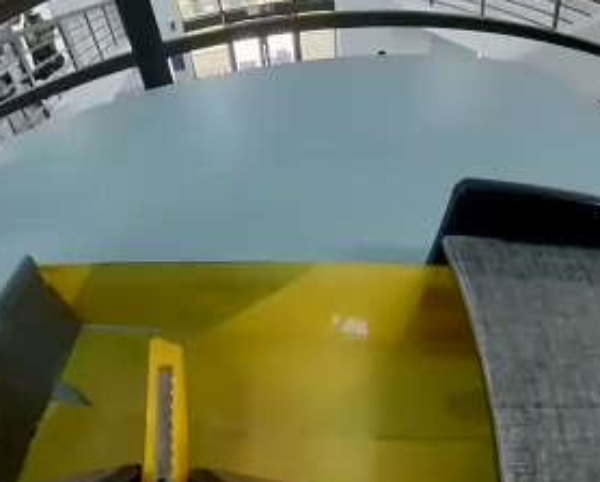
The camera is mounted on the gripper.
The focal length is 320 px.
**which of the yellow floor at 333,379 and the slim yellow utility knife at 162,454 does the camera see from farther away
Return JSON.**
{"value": "yellow floor"}

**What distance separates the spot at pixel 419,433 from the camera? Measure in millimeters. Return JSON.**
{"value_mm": 113}

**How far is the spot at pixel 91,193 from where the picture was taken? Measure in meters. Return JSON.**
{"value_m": 0.244}

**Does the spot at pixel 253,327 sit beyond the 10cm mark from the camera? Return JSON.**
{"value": true}

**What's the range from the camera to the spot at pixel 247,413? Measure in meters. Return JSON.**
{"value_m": 0.113}

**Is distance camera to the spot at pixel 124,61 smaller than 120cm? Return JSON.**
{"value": true}

